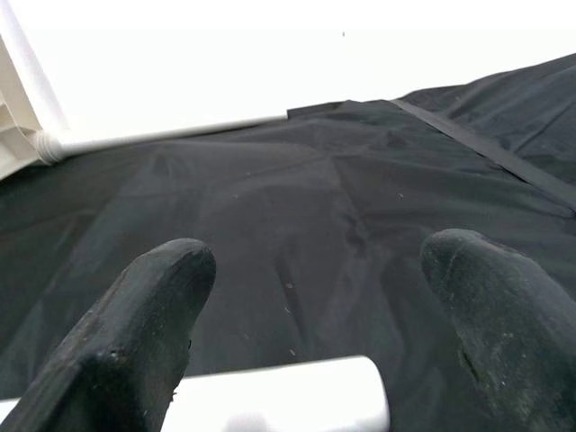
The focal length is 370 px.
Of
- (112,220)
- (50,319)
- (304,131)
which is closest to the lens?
(50,319)

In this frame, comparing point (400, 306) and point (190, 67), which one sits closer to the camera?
point (400, 306)

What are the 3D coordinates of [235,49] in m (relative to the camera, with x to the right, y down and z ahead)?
(-0.081, -0.248, 0.556)

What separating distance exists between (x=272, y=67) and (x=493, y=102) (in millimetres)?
319

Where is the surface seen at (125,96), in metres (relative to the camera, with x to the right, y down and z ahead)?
(-0.262, -0.185, 0.583)

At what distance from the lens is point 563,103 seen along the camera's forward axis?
1.087 feet

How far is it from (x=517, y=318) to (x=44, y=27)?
2.253 ft

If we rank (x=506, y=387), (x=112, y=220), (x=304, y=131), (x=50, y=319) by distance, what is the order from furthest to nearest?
(x=304, y=131) → (x=112, y=220) → (x=50, y=319) → (x=506, y=387)

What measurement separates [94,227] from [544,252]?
12.10 inches

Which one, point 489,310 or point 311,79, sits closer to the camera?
point 489,310

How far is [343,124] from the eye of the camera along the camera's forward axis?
1.514ft

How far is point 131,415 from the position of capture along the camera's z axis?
0.201ft

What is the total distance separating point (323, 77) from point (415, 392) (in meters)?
0.513

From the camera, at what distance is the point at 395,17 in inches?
21.19

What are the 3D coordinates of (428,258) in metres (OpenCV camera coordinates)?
(0.039, 0.013, 0.100)

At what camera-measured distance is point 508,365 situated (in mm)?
68

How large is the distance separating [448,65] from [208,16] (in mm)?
374

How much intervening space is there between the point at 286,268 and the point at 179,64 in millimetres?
463

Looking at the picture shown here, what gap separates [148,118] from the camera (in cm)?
59.7

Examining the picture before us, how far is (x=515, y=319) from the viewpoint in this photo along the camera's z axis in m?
0.066

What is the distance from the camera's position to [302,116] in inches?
21.89

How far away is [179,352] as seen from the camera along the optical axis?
7.6 centimetres

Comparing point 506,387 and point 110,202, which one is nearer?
point 506,387
